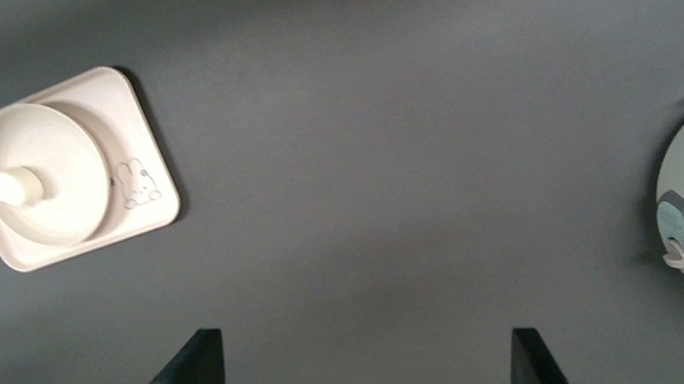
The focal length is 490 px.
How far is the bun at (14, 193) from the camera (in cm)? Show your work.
Physical size ≈ 5.4 cm
Endpoints: (10, 169), (17, 207)
Apparent size = √((17 − 10)² + (207 − 169)²) = 39 px
Distance from the camera = focal length × physical size / apparent size = 490 × 5.4 / 39 = 67.8 cm
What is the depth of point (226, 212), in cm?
65.9
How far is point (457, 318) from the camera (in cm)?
64.2
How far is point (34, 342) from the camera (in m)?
0.750
